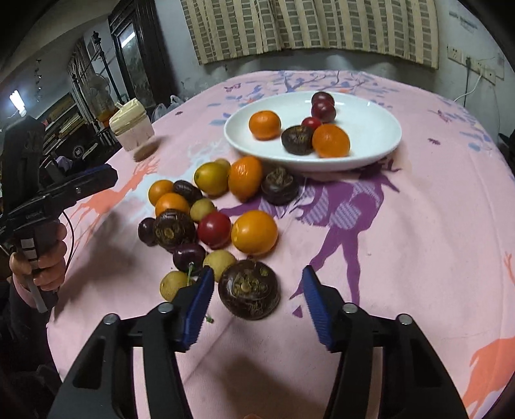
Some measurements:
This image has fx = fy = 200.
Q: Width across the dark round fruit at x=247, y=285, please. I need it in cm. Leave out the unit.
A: 3.8
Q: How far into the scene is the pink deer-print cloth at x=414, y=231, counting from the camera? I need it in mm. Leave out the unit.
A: 136
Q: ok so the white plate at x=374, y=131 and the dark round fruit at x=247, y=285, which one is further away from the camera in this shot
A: white plate
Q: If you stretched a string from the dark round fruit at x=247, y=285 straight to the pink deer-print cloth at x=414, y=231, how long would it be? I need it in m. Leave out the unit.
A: 0.149
